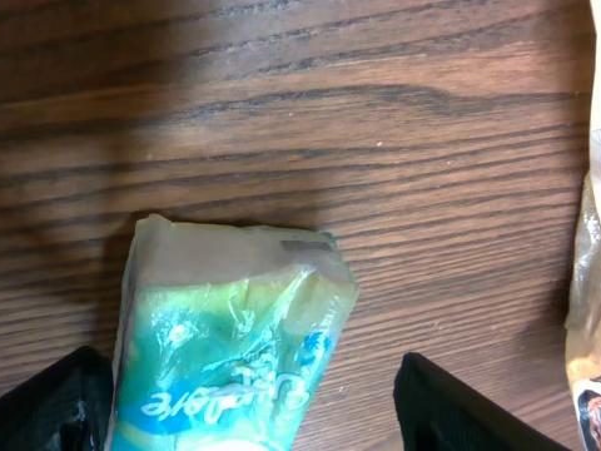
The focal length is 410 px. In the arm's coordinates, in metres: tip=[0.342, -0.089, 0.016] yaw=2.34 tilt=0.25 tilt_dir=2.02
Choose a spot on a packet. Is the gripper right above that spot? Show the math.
Packet: pixel (239, 296)
Where the gripper would land: (246, 370)
Error right in the picture ≈ -0.001 m
Error up in the picture ≈ 0.023 m
Picture right, in the arm's axes = (cos(yaw), sin(yaw)) = (cos(2.34), sin(2.34)) = (-0.696, 0.718)
Picture up, in the arm's axes = (-sin(yaw), cos(yaw)) = (-0.718, -0.696)
Move = error right × picture right + error up × picture up = -0.001 × (-0.696, 0.718) + 0.023 × (-0.718, -0.696) = (-0.016, -0.017) m
Goal = tip + move = (0.342, -0.089) + (-0.016, -0.017) = (0.326, -0.106) m
Length of the move = √((-0.016)² + (-0.017)²) = 0.023 m
Lined up (within 0.02 m)? 0.023 ≥ 0.02, so no
